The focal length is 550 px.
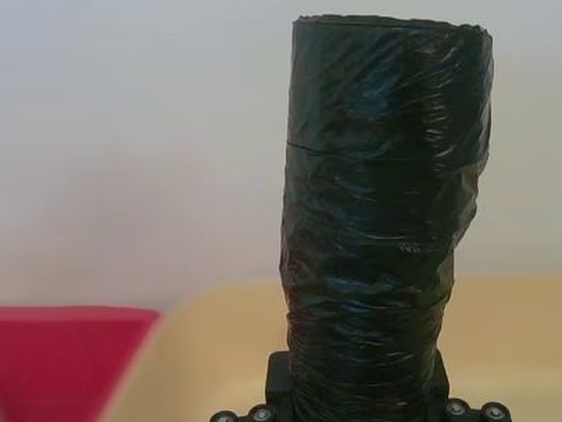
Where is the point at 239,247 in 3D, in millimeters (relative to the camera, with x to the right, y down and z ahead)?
(-31, 29, 424)

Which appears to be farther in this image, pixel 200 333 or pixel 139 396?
pixel 200 333

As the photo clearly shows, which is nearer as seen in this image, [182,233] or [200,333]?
[200,333]

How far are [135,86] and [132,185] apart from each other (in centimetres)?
7.4

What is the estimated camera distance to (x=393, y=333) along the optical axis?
12.4 centimetres

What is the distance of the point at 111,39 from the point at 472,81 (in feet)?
1.001

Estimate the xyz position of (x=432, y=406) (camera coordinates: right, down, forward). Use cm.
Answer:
(4.1, 5.4, 14.4)

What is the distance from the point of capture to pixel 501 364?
34.7cm

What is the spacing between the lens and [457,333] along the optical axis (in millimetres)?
345

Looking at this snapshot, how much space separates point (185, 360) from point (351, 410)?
21.4 centimetres

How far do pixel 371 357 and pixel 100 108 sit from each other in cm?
31.0

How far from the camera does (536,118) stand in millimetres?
349

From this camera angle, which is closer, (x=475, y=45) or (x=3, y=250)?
(x=475, y=45)

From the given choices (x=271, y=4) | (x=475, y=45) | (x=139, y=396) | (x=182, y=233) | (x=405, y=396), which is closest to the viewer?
(x=475, y=45)

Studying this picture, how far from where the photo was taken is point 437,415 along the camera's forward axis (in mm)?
141

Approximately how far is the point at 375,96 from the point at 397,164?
0.045 ft

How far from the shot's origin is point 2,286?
0.476 m

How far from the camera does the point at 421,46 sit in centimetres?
9.6

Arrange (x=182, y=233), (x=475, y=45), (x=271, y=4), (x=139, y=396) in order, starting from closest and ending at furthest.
(x=475, y=45)
(x=139, y=396)
(x=271, y=4)
(x=182, y=233)

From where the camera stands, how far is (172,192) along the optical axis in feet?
1.342

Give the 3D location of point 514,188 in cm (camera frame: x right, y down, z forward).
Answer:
(16.4, -1.6, 37.4)

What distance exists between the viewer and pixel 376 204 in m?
0.108

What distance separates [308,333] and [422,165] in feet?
0.169
